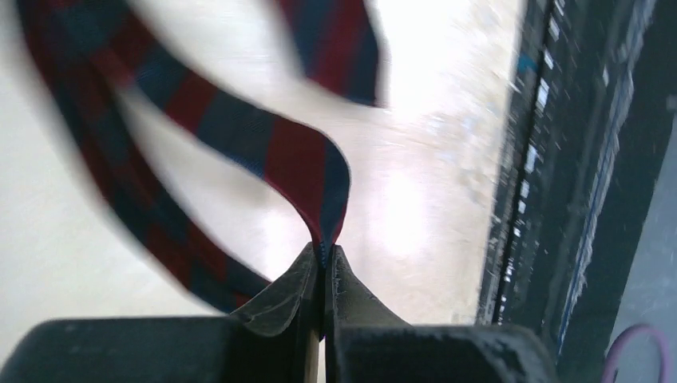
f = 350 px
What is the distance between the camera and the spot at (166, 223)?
It's about 225 millimetres away.
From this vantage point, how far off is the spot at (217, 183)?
It's about 223 millimetres away.
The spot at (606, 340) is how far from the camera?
The depth is 303 millimetres.
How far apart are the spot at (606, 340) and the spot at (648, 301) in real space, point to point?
Best guess: 49 millimetres.
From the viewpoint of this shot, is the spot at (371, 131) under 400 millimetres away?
Yes.
